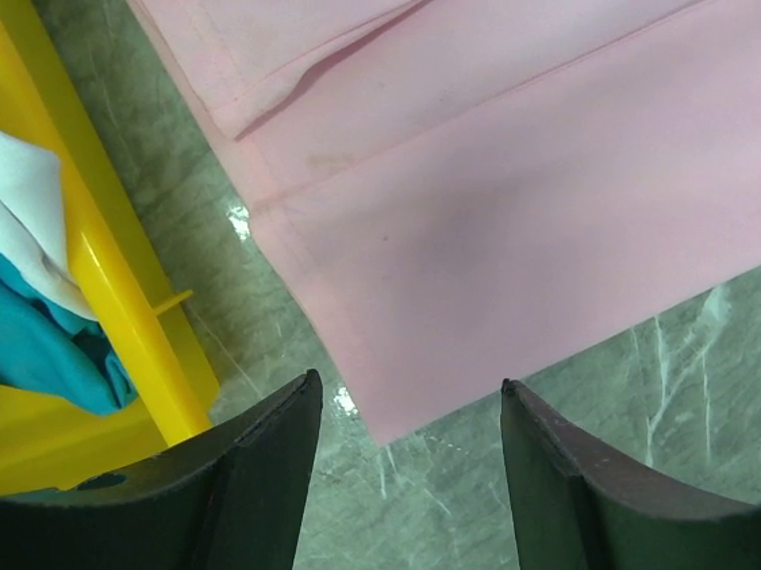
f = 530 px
In order to align with the pink cloth near x=506, y=178, should the arm translate left or right?
right
Would the hand remain short of the pink cloth near x=506, y=178 following a 200mm forward move along its axis? True or false?
false
